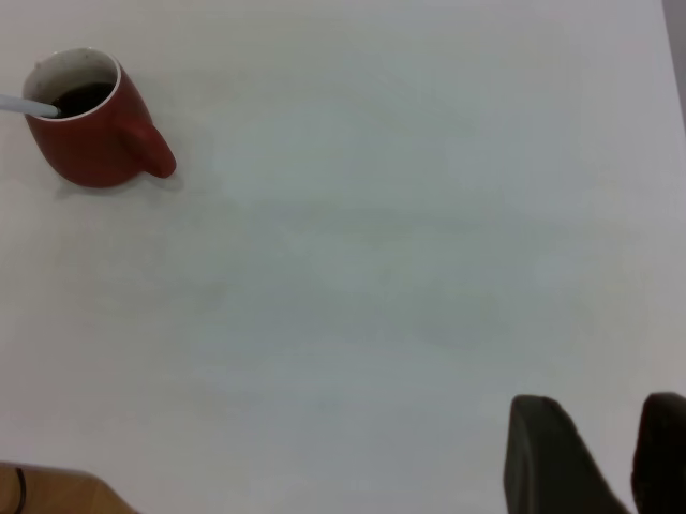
Q1. Let me know the depth of the spoon handle at [27, 105].
A. 49.3 cm
B. 123.3 cm
C. 78.0 cm
D. 195.0 cm
A1. A

Q2. What distance separates the spot at pixel [84, 120] from the camera?
A. 23.0 cm
B. 50.4 cm
A2. B

Q3. Determine the distance from the cup at [91, 134] to the spot at pixel [631, 354].
A. 81.4 cm
B. 45.0 cm
C. 24.9 cm
A3. B

Q4. Checking: how far is the spot at pixel [84, 120] from the spoon handle at [27, 105]?
A. 4.1 cm
B. 1.1 cm
C. 2.1 cm
D. 7.8 cm
A4. A

